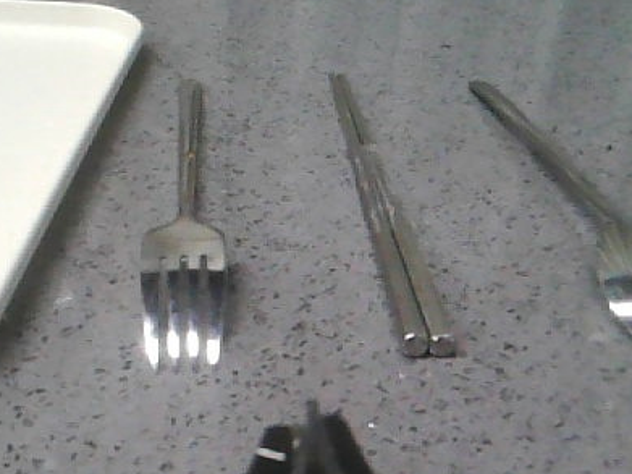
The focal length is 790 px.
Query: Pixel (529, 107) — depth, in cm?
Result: about 34.9 cm
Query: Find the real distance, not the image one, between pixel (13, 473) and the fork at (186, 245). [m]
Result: about 0.079 m
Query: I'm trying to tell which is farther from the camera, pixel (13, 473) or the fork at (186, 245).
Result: the fork at (186, 245)
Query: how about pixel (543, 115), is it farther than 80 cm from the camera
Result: no
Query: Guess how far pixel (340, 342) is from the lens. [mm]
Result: about 213 mm
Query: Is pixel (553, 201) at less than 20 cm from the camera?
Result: no
